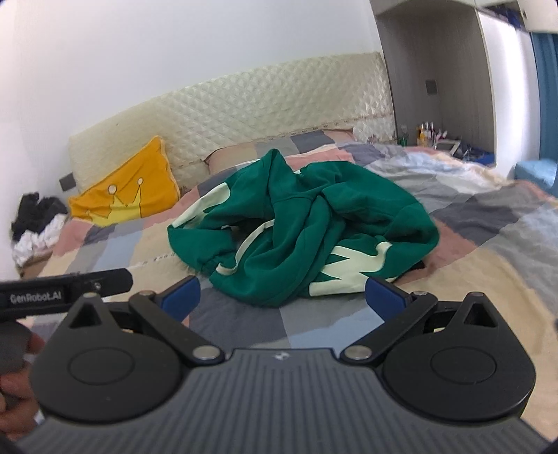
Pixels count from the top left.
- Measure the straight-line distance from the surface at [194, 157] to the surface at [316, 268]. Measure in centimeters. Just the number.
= 95.7
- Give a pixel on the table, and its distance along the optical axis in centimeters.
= no table in this image
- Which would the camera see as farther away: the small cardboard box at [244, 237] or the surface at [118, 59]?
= no small cardboard box in this image
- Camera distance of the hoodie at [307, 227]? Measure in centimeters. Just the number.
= 50.1
